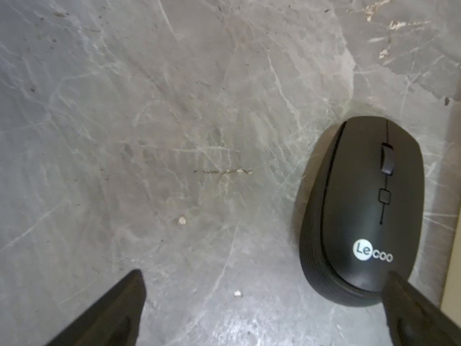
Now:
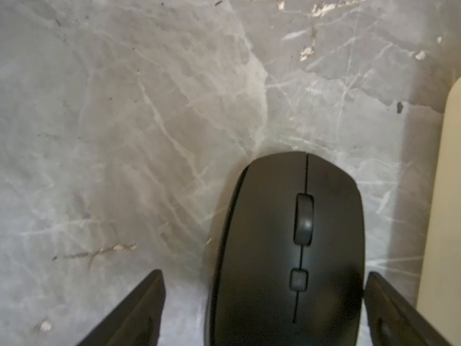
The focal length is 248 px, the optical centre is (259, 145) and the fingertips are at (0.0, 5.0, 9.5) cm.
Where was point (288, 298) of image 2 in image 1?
[377, 207]
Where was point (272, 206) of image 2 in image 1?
[365, 147]
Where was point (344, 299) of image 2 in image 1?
[412, 216]
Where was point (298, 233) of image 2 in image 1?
[384, 167]
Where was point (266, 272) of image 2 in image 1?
[361, 188]
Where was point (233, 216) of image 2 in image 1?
[337, 151]
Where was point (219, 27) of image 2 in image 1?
[325, 27]
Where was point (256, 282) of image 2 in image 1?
[355, 194]
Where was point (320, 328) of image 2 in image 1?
[397, 231]
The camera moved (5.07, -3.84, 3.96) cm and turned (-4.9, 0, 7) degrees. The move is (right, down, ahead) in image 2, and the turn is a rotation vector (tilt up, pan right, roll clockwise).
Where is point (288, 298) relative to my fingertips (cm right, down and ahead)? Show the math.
Same point in image 1: (377, 207)
Lens distortion: small
Corrected for the turn = (377, 207) rotated by (4.9, 0, -7) degrees = (381, 170)
Disparity in y = 170 - 298 = -128 px
Pixels from centre = 170 - 145 = 25 px
Depth = (focal length * move down - pixels from centre * move ahead) / disparity = (248 * (-3.84) - 25 * 3.96) / (-128) = (-952.32 - 99) / (-128) = -1051.32 / (-128) = 8.2 cm
Right of the camera ~ 1.0 cm
Down from the camera ~ 4.7 cm
Offset = (right, down, depth) - fingertips = (1.0, 4.7, 8.2) - (0.0, 5.0, 9.5) = (1.0, -0.3, -1.3) cm
Is that point where the fingertips would close? yes
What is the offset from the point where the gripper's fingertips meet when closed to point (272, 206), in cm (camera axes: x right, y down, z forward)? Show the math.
Same point in image 1: (365, 147)
Lens distortion: small
Corrected for the turn = (365, 147) rotated by (4.9, 0, -7) degrees = (364, 113)
Disparity in y = 113 - 206 = -93 px
Pixels from centre = 113 - 145 = -32 px
Depth = (focal length * move down - pixels from centre * move ahead) / disparity = (248 * (-3.84) - (-32) * 3.96) / (-93) = (-952.32 - (-126.72)) / (-93) = -825.6 / (-93) = 8.9 cm
Right of the camera ~ 0.5 cm
Down from the camera ~ 2.0 cm
Offset = (right, down, depth) - fingertips = (0.5, 2.0, 8.9) - (0.0, 5.0, 9.5) = (0.5, -3.0, -0.6) cm
Is that point where the fingertips would close? no
